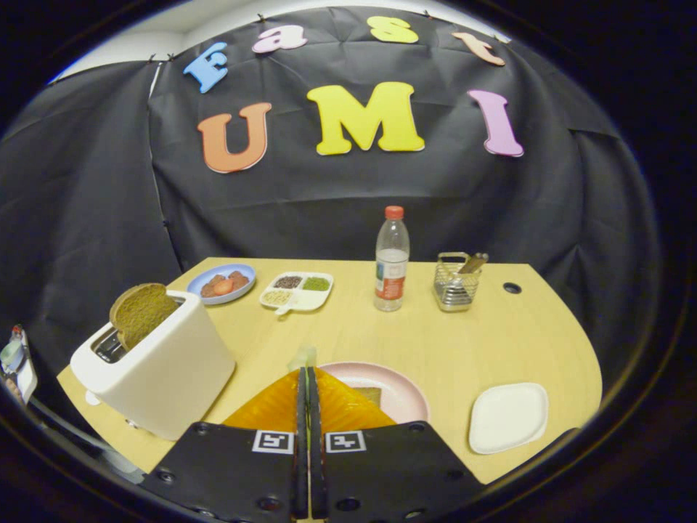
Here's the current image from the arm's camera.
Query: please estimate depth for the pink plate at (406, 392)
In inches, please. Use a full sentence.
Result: The distance from the camera to the pink plate at (406, 392) is 10.1 in.
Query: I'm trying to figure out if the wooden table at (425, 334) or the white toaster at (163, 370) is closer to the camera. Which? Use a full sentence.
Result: Between the wooden table at (425, 334) and the white toaster at (163, 370), the one closer to the camera is the white toaster.
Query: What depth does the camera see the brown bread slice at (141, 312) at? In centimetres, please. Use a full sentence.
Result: The brown bread slice at (141, 312) has a depth from the camera of 18.3 cm.
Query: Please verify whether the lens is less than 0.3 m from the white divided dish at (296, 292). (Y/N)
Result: N
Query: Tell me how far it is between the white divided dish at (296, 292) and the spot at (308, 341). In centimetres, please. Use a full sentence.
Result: The real-world distance between the white divided dish at (296, 292) and the spot at (308, 341) is approximately 17.0 cm.
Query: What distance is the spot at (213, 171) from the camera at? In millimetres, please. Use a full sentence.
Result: Measured from the camera, the spot at (213, 171) is 744 mm away.
